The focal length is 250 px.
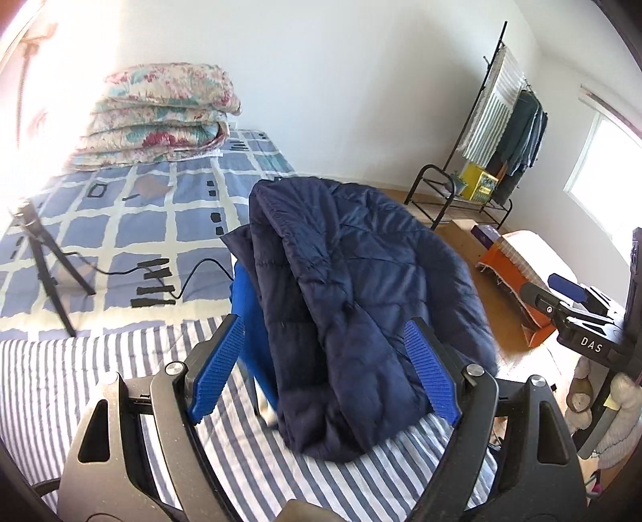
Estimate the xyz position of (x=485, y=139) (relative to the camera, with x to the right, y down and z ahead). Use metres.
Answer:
(1.252, -0.876, 1.437)

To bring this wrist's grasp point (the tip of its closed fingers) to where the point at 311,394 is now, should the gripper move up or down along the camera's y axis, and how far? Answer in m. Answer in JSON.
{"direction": "down", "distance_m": 0.076}

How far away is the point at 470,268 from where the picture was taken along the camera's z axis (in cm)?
137.8

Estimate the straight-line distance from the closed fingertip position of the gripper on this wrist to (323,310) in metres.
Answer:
0.078

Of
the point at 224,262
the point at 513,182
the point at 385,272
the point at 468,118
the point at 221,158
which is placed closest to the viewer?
the point at 385,272

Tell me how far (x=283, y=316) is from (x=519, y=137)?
225.6 centimetres

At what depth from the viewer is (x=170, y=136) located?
24.97 inches

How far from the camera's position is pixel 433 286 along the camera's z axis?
0.297 metres

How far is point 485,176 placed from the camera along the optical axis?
1678 mm

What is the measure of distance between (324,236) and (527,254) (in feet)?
5.136

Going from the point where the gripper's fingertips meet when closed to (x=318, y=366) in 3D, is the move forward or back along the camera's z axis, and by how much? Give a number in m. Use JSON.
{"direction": "forward", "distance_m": 0.058}

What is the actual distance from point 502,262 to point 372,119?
1.190 m

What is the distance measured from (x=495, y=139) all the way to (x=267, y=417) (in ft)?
7.384

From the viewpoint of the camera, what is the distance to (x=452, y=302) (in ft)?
0.928

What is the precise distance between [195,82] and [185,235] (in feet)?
1.580

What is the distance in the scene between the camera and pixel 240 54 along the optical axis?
80.9 cm

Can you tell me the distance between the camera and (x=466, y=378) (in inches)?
2.59

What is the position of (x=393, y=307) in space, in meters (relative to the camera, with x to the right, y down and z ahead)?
(0.074, 0.056, 0.247)

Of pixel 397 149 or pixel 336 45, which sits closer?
pixel 336 45

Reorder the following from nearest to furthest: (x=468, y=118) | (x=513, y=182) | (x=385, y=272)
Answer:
1. (x=385, y=272)
2. (x=468, y=118)
3. (x=513, y=182)

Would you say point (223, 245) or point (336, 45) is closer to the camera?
point (223, 245)

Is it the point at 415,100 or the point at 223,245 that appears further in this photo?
the point at 415,100

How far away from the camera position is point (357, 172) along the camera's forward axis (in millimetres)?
1623

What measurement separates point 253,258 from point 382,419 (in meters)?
0.189

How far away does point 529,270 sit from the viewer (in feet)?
3.413

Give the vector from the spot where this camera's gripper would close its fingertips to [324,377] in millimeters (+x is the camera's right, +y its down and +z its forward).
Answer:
(2, 66, 54)

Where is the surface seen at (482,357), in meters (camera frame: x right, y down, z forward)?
(0.192, 0.125, 0.231)
